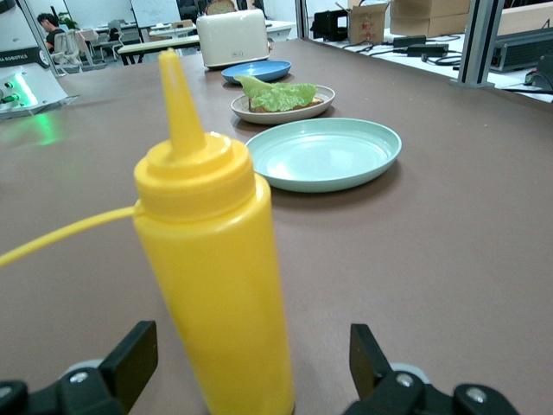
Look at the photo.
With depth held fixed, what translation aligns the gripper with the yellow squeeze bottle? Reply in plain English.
The planar move that aligns the end effector with the yellow squeeze bottle is 1.1 centimeters left and 6.5 centimeters up.
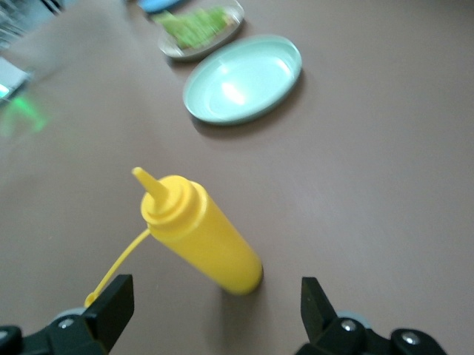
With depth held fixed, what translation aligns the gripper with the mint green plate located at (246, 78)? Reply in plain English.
The planar move that aligns the end effector with the mint green plate is 2.7 centimeters right and 19.2 centimeters up.
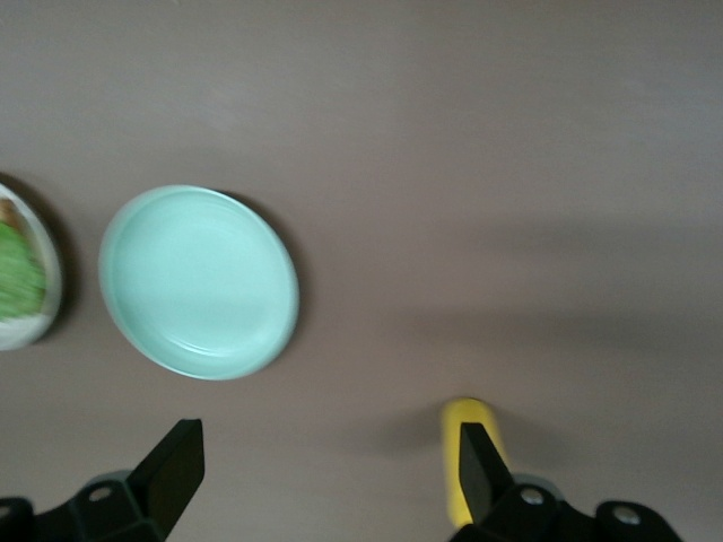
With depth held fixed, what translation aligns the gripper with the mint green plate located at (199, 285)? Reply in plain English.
The planar move that aligns the end effector with the mint green plate is 15.6 centimeters left and 1.4 centimeters up.
